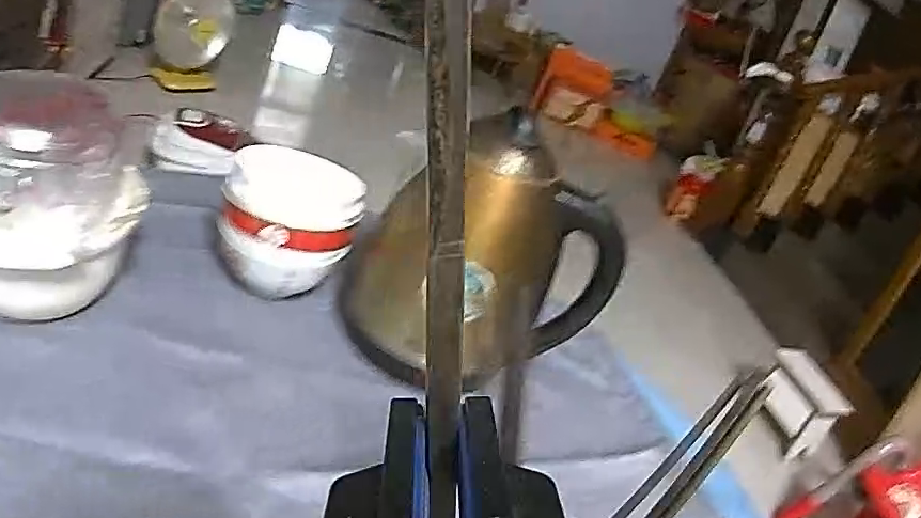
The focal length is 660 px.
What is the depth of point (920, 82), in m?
2.849
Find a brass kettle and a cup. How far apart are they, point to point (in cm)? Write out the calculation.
Brass kettle: pixel (523, 212), depth ≈ 50.1 cm
Cup: pixel (291, 216), depth ≈ 52.1 cm
Offset in the image plane ≈ 18.3 cm
Depth offset = 52.1 - 50.1 = 2.0 cm
Total distance = √(offset in the image plane² + depth offset²) = √(18.3² + 2.0²) = 18.4 cm
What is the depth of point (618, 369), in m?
0.691
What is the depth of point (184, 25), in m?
2.340
